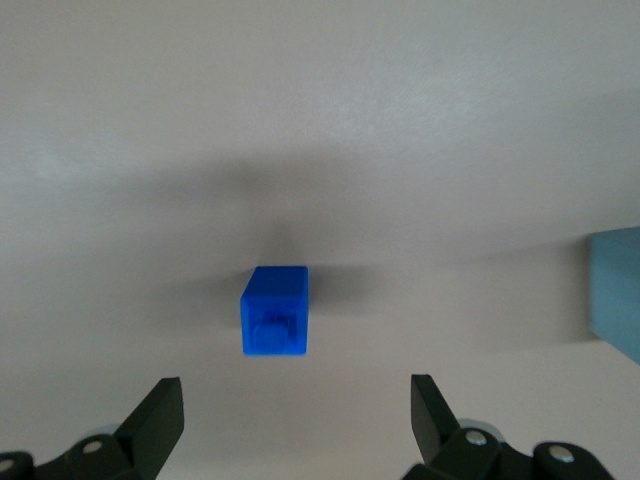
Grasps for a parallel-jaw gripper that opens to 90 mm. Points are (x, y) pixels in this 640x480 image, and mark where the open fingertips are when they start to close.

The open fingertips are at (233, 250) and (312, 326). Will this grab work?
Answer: No

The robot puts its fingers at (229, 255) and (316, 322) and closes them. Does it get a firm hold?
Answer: No

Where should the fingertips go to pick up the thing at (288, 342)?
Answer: [[231, 315], [322, 315]]

